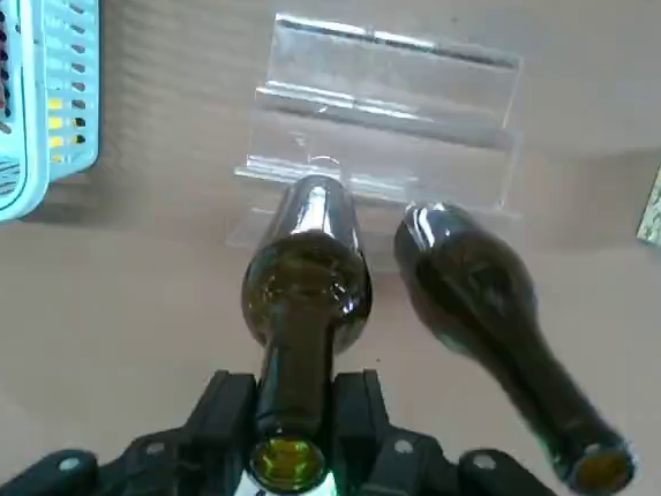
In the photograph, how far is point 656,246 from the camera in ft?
1.963

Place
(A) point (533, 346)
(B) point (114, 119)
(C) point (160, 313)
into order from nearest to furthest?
(A) point (533, 346) → (B) point (114, 119) → (C) point (160, 313)

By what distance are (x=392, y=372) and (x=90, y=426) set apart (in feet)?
1.559

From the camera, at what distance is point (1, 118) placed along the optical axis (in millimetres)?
547

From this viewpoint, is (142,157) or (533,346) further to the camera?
(142,157)

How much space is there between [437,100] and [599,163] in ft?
0.733

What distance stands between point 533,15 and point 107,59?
0.510 meters

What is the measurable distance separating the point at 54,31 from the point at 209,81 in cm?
16.6

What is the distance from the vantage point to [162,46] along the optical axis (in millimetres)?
531

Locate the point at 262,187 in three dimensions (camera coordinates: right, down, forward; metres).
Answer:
(-0.088, -0.078, 0.578)

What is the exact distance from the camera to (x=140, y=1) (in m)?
0.518

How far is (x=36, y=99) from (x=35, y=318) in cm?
37.9

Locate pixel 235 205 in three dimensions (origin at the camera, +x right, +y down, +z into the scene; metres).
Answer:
(-0.124, -0.055, 0.585)

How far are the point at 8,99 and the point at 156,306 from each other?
1.047 ft

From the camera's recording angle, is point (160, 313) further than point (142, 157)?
Yes

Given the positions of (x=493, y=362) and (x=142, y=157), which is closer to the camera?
(x=493, y=362)

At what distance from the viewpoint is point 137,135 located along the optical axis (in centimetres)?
56.0

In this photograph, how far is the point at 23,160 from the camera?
0.394 m

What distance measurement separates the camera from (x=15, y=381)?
2.165ft

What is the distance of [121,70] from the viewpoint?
1.770 ft

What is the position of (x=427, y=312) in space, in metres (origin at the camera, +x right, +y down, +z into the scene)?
(0.067, 0.044, 0.310)

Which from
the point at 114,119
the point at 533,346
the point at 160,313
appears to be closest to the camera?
the point at 533,346

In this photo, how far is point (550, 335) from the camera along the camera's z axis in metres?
0.635
